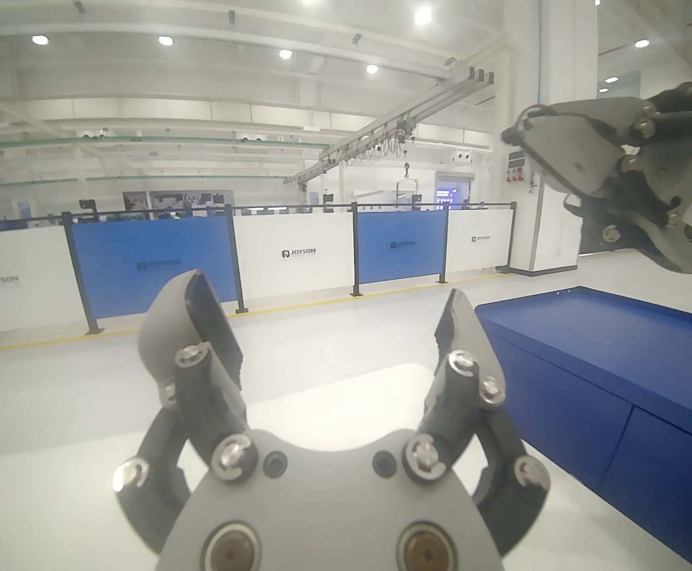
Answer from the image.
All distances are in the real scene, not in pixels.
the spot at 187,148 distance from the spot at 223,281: 368 cm
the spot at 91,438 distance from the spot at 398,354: 191 cm
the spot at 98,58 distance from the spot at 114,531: 584 cm
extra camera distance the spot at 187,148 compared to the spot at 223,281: 204 cm
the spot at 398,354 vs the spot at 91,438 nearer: the spot at 91,438
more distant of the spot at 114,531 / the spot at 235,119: the spot at 235,119
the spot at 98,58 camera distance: 341 cm
